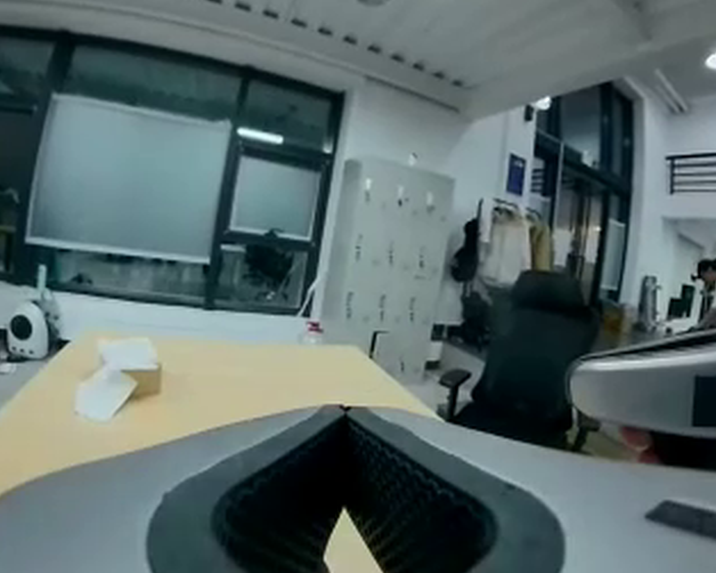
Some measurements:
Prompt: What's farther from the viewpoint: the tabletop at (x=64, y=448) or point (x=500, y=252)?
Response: point (x=500, y=252)

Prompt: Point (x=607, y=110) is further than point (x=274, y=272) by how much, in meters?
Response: 1.76

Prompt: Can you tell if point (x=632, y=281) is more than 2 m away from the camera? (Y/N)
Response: Y

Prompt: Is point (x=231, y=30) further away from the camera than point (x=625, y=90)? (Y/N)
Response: N

